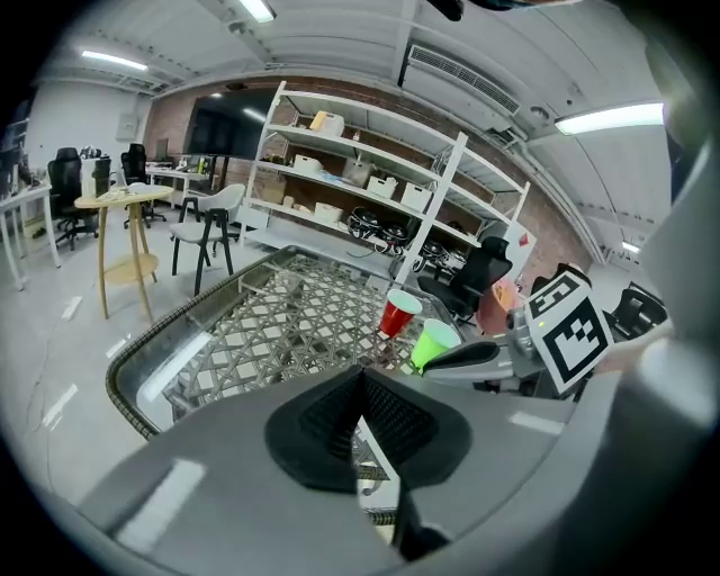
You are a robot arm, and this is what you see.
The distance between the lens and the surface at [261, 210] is 2.22 metres.
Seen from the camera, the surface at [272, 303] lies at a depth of 0.33 metres.
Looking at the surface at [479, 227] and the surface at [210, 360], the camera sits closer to the surface at [210, 360].
